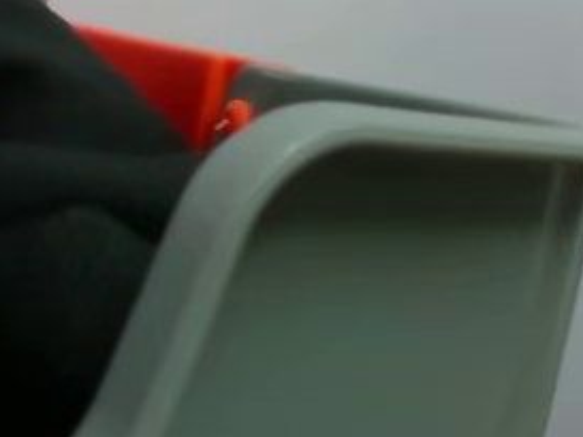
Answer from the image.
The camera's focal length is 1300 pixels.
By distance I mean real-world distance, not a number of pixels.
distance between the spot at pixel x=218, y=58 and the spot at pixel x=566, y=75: 219 mm
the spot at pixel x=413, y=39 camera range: 423 mm
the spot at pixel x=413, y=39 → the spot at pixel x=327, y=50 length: 32 mm
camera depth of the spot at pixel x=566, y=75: 457 mm
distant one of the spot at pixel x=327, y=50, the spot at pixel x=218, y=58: the spot at pixel x=327, y=50
